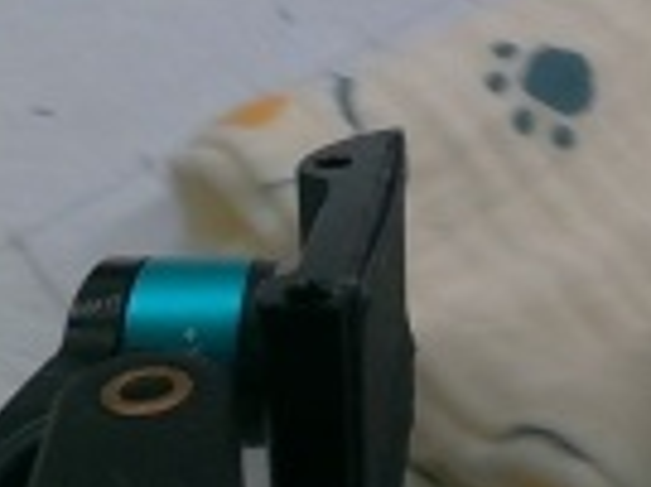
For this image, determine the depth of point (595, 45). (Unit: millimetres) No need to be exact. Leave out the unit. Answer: 133
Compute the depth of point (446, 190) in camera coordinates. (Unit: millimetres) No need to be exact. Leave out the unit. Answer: 116
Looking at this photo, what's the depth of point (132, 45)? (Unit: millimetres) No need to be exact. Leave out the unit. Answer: 159
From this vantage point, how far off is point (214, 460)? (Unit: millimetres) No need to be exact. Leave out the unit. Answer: 64
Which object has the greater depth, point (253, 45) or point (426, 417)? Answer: point (253, 45)
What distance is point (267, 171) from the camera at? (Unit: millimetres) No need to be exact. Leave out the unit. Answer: 113
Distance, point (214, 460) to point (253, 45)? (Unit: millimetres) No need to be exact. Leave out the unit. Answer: 106
